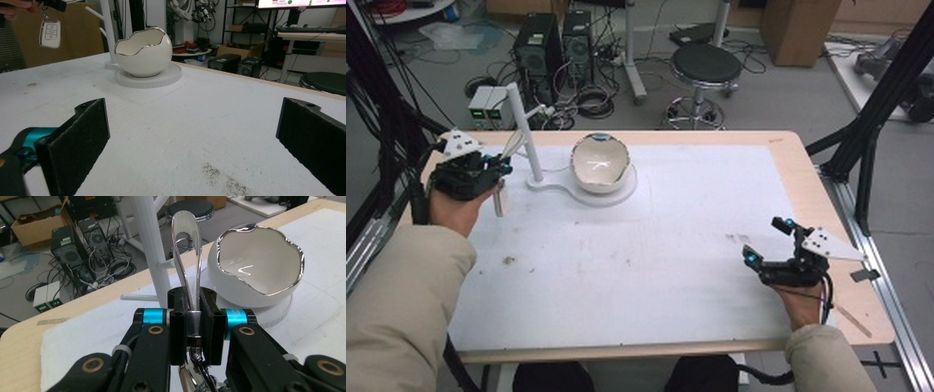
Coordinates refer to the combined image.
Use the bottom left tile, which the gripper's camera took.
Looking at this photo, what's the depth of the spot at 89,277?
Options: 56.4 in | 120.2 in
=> 56.4 in
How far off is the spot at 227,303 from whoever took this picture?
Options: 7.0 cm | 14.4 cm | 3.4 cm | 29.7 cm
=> 29.7 cm
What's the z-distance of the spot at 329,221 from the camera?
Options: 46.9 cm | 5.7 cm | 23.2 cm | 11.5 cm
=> 46.9 cm
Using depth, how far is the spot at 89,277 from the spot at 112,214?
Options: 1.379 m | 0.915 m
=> 1.379 m
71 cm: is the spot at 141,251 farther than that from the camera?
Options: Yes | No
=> Yes
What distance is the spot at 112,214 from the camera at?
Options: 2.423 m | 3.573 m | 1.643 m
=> 2.423 m
